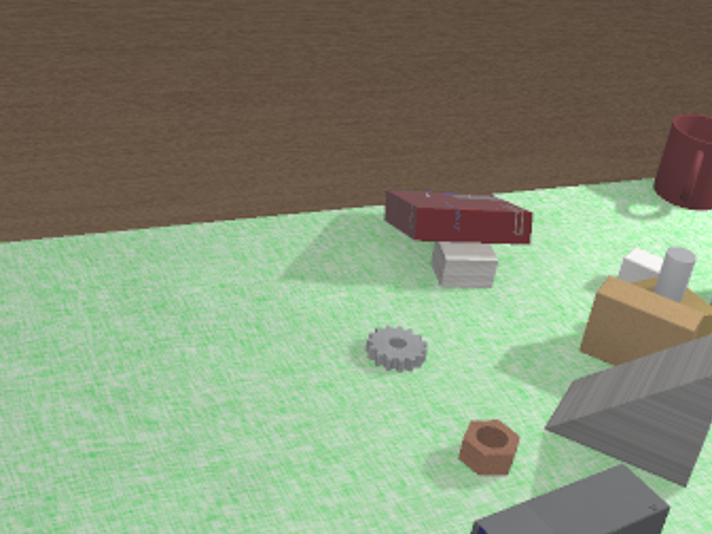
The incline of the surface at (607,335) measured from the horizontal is 90 deg.
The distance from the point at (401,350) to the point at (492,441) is 117 mm.
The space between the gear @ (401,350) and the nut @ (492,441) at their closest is 88 mm.
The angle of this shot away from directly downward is 58 deg.
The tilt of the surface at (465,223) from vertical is 22 deg.
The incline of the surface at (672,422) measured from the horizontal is 90 deg.
